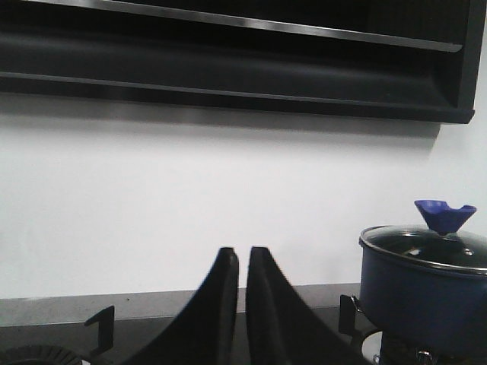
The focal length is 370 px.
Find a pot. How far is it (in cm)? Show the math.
Position in the image: (423, 288)
Opposite edges: (423, 201), (423, 349)
Span in the image = 349 - 201 = 148 px
True span ≈ 15.1 cm
Distance = focal length * true span / span in the image = 370 * 15.1 / 148 = 37.8 cm
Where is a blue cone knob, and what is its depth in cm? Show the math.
Position in the image: (445, 220)
Opposite edges: (440, 234), (446, 202)
Span in the image = sqrt((446 - 440)^2 + (234 - 202)^2) = 33 px
True span ≈ 3.6 cm
Distance = focal length * true span / span in the image = 370 * 3.6 / 33 = 40.4 cm
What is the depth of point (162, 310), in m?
0.557
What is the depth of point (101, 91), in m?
0.508
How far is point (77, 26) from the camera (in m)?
0.520
